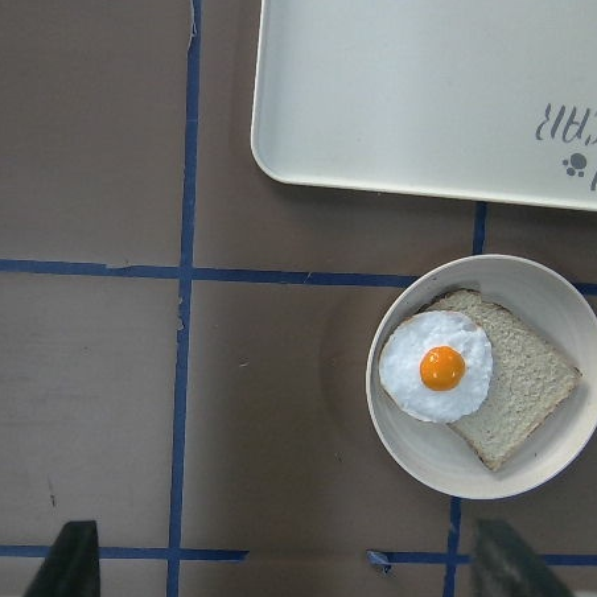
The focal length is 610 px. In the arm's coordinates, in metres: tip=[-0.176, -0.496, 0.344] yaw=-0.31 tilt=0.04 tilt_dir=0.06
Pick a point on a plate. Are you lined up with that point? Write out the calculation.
Plate: at (528, 288)
Where the gripper would land: (229, 348)
Gap right in the image: about 0.244 m
Gap up in the image: about 0.047 m
Image right, in the arm's axes = (cos(yaw), sin(yaw)) = (cos(-0.31), sin(-0.31)) = (0.952, -0.305)
Image up, in the arm's axes = (-sin(yaw), cos(yaw)) = (0.305, 0.952)
Move = gap right * image right + gap up * image up = 0.244 * (0.952, -0.305) + 0.047 * (0.305, 0.952) = (0.247, -0.030) m
Target = tip + move = (-0.176, -0.496) + (0.247, -0.030) = (0.071, -0.526) m
Distance to move = sqrt(0.247^2 + (-0.030)^2) = 0.249 m
Lined up (within 0.02 m)? 0.249 >= 0.02, so no
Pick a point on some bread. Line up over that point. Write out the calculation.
Bread: at (535, 379)
Where the gripper would land: (229, 348)
Gap right in the image: about 0.249 m
Gap up in the image: about -0.027 m
Image right, in the arm's axes = (cos(yaw), sin(yaw)) = (cos(-0.31), sin(-0.31)) = (0.952, -0.305)
Image up, in the arm's axes = (-sin(yaw), cos(yaw)) = (0.305, 0.952)
Move = gap right * image right + gap up * image up = 0.249 * (0.952, -0.305) + (-0.027) * (0.305, 0.952) = (0.229, -0.102) m
Target = tip + move = (-0.176, -0.496) + (0.229, -0.102) = (0.053, -0.598) m
Distance to move = sqrt(0.229^2 + (-0.102)^2) = 0.251 m
Lined up already (within 0.02 m)? 0.251 >= 0.02, so no
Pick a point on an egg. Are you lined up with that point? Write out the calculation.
Egg: at (435, 363)
Where the gripper would land: (229, 348)
Gap right in the image: about 0.161 m
Gap up in the image: about -0.010 m
Image right, in the arm's axes = (cos(yaw), sin(yaw)) = (cos(-0.31), sin(-0.31)) = (0.952, -0.305)
Image up, in the arm's axes = (-sin(yaw), cos(yaw)) = (0.305, 0.952)
Move = gap right * image right + gap up * image up = 0.161 * (0.952, -0.305) + (-0.010) * (0.305, 0.952) = (0.150, -0.059) m
Target = tip + move = (-0.176, -0.496) + (0.150, -0.059) = (-0.026, -0.555) m
Distance to move = sqrt(0.150^2 + (-0.059)^2) = 0.161 m
Lined up (within 0.02 m)? 0.161 >= 0.02, so no
